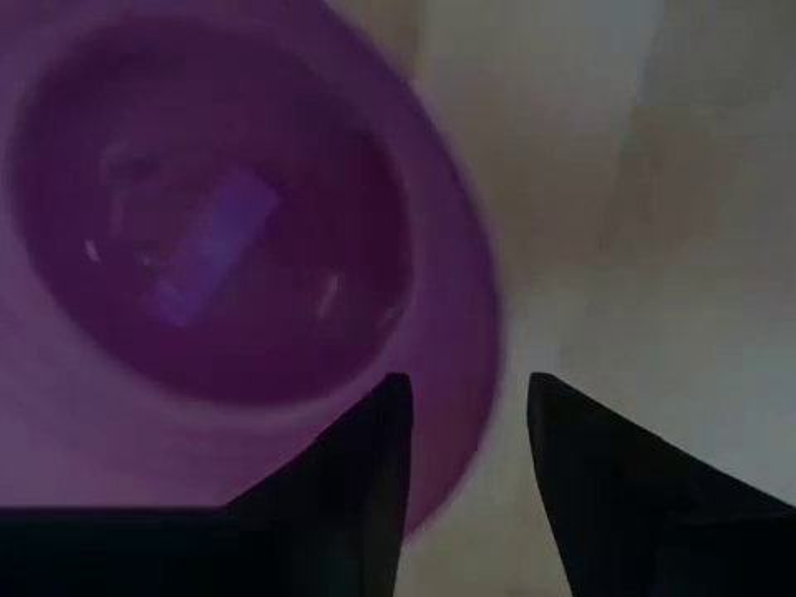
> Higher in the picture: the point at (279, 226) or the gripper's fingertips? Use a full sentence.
In the picture, the point at (279, 226) appears higher than the gripper's fingertips.
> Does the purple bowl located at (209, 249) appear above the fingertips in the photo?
Yes.
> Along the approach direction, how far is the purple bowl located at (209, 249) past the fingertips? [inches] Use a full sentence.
The forward distance from the fingertips along the tool axis to the purple bowl located at (209, 249) is 0.8 inches.
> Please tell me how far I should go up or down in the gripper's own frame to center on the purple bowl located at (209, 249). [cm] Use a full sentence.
The up/down offset of the purple bowl located at (209, 249) from the tool axis, in the gripper frame, is 2.6 centimetres up.
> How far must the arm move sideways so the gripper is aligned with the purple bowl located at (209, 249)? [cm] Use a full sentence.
Seen from the wrist camera, the purple bowl located at (209, 249) is offset from the fingertips by 5.9 centimetres left.
